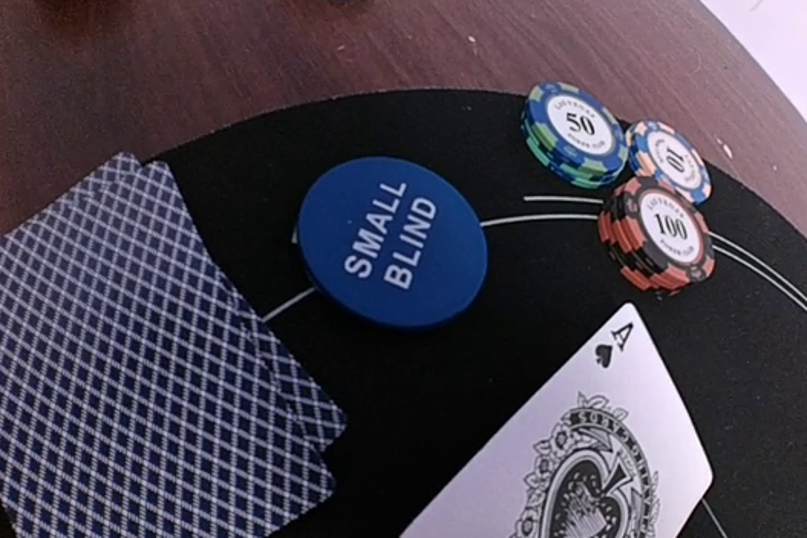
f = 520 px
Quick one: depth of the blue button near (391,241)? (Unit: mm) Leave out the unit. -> 123
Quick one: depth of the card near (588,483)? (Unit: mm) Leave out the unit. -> 109
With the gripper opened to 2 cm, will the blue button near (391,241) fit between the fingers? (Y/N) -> N
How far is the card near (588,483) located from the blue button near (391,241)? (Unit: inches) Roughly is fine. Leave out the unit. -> 3
